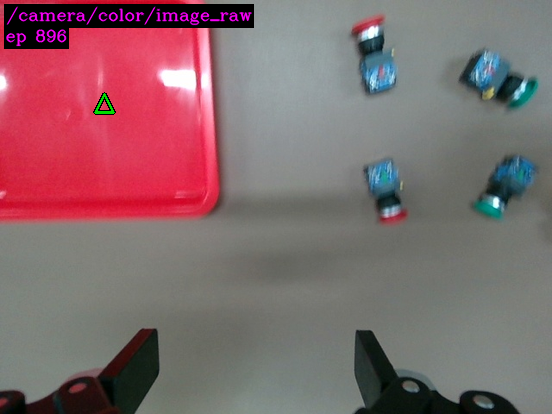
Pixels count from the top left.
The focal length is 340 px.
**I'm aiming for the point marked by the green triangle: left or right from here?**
Left.

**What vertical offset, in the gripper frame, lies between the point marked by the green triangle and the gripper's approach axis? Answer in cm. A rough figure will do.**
Up: 17 centimetres.

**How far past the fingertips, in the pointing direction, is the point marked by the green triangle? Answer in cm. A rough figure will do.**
26 centimetres.

